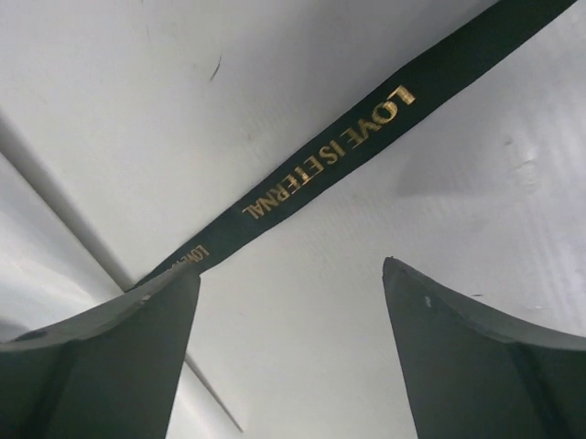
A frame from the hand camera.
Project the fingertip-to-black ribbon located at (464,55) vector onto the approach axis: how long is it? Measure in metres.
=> Still 0.053 metres.
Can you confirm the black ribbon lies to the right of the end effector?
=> Yes
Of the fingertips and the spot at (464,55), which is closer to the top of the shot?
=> The spot at (464,55) is nearer the top of the shot than the fingertips.
